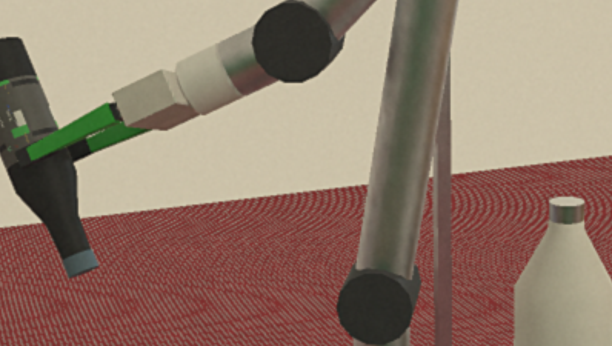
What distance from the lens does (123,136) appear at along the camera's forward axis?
3.924 feet

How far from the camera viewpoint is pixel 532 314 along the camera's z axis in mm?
1000

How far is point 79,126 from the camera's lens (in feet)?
3.653

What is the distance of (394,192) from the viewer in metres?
1.089

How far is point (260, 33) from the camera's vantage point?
107.7 cm

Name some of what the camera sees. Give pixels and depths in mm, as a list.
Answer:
- bottle (22, 126): 1152 mm

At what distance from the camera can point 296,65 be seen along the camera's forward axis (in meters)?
1.078
